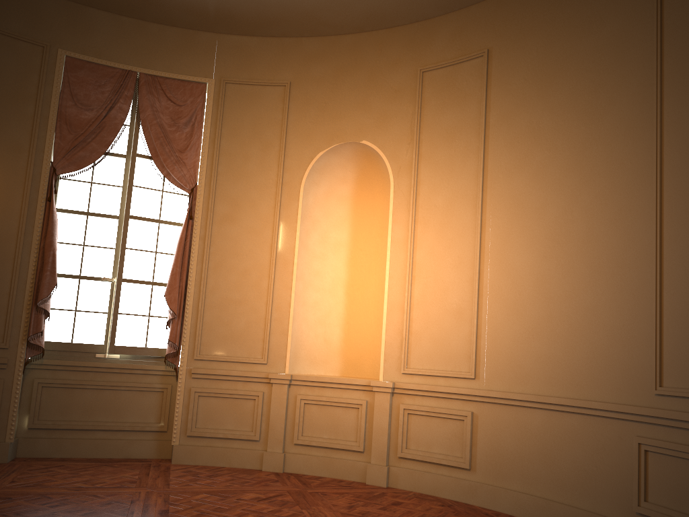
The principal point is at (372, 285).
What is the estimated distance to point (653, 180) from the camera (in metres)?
3.75

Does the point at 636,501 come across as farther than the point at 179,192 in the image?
No

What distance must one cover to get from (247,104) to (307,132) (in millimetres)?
703

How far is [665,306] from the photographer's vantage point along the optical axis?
356cm

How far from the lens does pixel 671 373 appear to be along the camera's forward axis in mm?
3476

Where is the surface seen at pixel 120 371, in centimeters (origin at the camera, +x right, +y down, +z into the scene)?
(-240, 82, 571)

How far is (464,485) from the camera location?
4703mm

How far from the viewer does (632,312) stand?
12.4 ft

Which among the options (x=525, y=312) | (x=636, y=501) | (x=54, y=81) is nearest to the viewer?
(x=636, y=501)

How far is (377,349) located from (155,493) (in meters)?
2.32

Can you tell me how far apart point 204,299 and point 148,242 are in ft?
2.68

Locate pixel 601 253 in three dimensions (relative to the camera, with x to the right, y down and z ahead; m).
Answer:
(1.56, -0.22, 4.07)

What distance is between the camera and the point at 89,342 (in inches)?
223

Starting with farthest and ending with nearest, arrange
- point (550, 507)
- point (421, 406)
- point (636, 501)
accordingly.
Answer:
point (421, 406) > point (550, 507) > point (636, 501)

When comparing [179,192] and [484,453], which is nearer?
[484,453]

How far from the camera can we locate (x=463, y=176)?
16.9ft

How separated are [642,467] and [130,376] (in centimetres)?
451

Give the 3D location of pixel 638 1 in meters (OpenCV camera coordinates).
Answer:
(1.80, -1.92, 4.02)

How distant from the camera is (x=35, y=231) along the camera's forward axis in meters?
5.37

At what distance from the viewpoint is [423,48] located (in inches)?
219

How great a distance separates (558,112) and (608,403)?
220 centimetres

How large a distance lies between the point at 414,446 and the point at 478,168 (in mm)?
2420

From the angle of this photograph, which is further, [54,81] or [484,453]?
[54,81]
